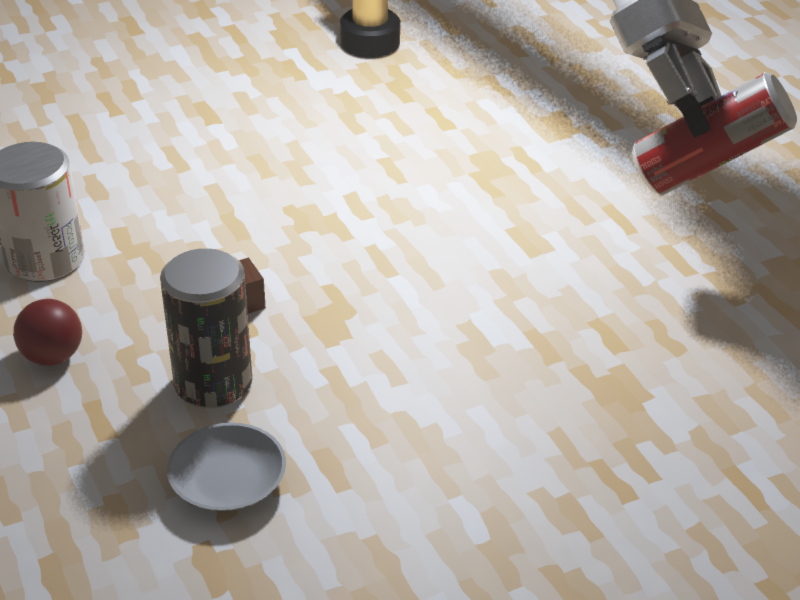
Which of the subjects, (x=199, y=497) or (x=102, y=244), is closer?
(x=199, y=497)

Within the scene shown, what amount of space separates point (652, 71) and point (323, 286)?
1.158 ft

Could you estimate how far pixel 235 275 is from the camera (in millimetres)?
1046

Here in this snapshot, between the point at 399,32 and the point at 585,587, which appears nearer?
the point at 585,587

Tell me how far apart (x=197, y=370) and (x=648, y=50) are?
0.460 metres

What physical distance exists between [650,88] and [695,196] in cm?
21.0

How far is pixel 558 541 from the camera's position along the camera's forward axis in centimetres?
100.2

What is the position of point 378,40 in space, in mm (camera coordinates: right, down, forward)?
(-25, -298, 1533)

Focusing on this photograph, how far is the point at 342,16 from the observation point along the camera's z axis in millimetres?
1559

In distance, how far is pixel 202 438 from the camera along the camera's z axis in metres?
1.059

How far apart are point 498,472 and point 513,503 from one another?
1.32 inches

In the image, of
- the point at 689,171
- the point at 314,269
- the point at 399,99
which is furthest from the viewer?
the point at 399,99

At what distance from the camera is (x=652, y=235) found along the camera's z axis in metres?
1.297

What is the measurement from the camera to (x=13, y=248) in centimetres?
120.2

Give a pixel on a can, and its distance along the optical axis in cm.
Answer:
(725,139), 112.3 cm

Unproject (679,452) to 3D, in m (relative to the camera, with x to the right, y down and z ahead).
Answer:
(0.225, 0.123, 1.074)

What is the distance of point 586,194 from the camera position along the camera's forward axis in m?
1.348

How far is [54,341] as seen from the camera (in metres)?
1.107

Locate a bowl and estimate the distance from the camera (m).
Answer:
(226, 466), 1.050 m
